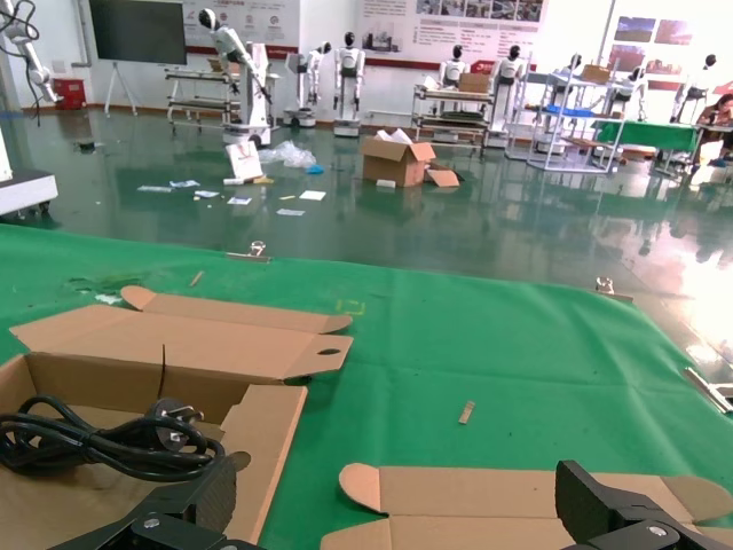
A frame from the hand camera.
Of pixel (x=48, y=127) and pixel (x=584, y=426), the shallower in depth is pixel (x=584, y=426).
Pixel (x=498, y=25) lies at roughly 5.2 m from the camera.
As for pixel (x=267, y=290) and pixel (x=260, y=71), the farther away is pixel (x=260, y=71).
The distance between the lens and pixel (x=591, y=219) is 3.7 m.
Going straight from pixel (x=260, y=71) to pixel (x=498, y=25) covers 2.8 m.
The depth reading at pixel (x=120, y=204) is 3.3 m.
